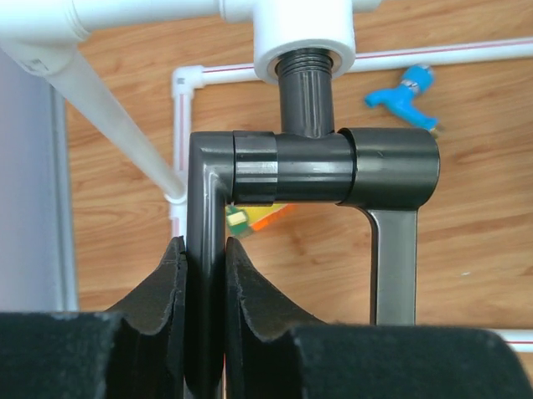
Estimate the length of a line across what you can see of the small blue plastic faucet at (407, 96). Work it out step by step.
Real size ~ 7.4 cm
Opposite edges: (399, 116), (421, 64)
Apparent size = sqrt((421 - 399)**2 + (116 - 64)**2) = 56 px
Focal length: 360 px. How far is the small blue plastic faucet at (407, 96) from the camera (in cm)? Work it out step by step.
Distance from the camera = focal length * real size / apparent size = 360 * 7.4 / 56 = 47.6 cm
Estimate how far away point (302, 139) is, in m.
0.122
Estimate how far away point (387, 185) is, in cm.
11.6
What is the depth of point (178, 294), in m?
0.089
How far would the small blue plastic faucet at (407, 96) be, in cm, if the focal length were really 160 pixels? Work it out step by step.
Distance from the camera = focal length * real size / apparent size = 160 * 7.4 / 56 = 21.1 cm
